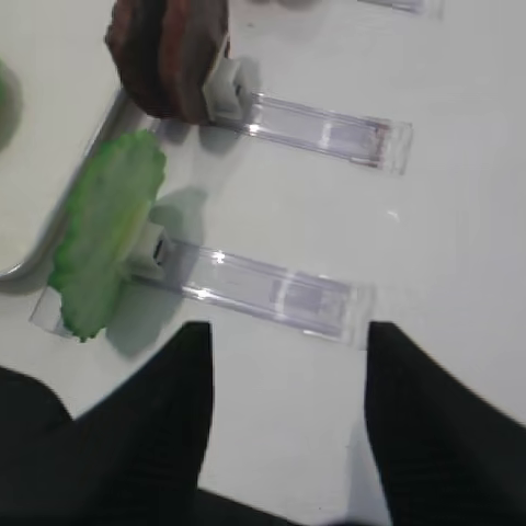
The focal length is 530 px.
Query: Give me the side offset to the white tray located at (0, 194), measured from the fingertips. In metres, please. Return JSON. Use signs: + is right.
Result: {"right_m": -0.193}
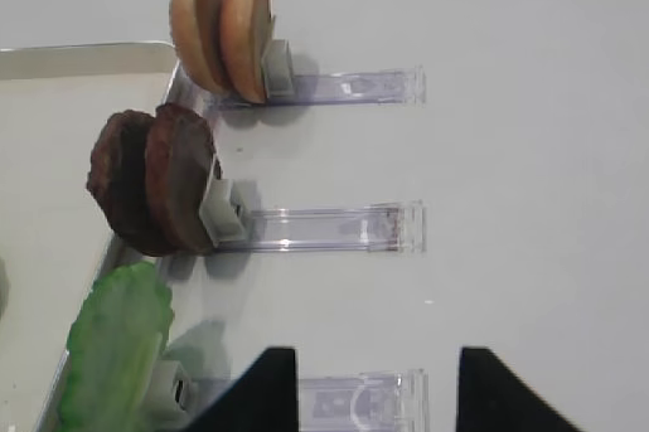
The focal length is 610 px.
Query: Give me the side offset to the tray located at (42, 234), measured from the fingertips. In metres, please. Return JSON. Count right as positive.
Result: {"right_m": -0.232}
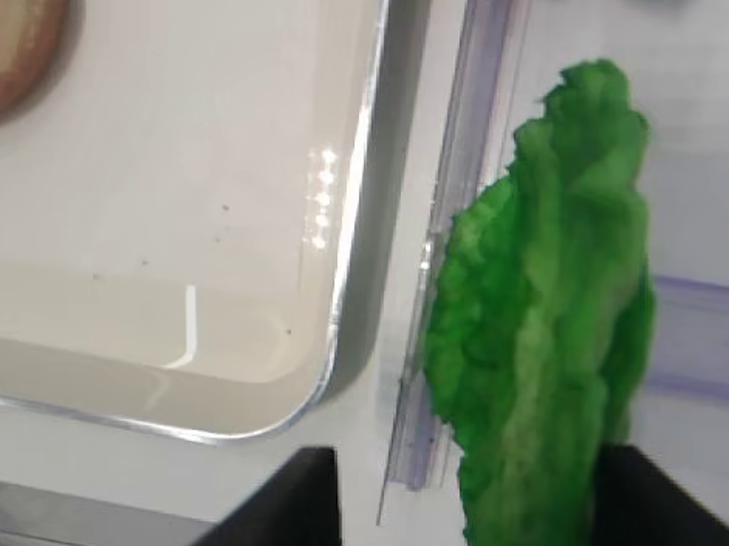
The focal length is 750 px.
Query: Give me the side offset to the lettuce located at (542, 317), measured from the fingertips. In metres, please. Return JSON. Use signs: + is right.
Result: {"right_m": 0.011}
